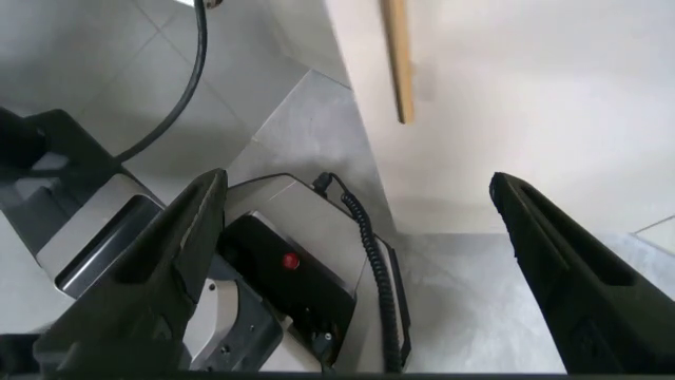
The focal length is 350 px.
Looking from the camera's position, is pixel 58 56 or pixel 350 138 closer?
pixel 58 56

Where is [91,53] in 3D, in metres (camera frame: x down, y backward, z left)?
(-0.228, -0.573, 0.409)

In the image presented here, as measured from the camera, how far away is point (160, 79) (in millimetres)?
694

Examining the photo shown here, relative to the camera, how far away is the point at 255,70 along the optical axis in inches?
33.92

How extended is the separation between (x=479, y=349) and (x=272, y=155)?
64.7 cm

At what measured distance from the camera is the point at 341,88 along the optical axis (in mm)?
923

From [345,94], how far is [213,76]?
0.330 m

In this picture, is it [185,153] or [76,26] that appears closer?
[76,26]

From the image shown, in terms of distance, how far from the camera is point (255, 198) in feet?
2.038

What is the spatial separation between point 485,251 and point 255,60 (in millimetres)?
687

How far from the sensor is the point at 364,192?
811 millimetres

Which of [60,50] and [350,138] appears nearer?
[60,50]

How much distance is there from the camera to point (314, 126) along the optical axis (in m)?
0.905

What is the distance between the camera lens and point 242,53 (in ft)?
2.648

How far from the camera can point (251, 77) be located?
2.842 ft

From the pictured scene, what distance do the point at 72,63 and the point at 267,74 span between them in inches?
16.83

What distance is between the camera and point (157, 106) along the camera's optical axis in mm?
721

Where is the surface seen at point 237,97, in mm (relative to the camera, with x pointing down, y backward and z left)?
(-231, -867, 245)

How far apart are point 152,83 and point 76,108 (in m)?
0.140

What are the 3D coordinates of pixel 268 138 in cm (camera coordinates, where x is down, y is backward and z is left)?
(-13.6, -93.3, 18.1)

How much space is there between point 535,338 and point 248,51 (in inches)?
33.58
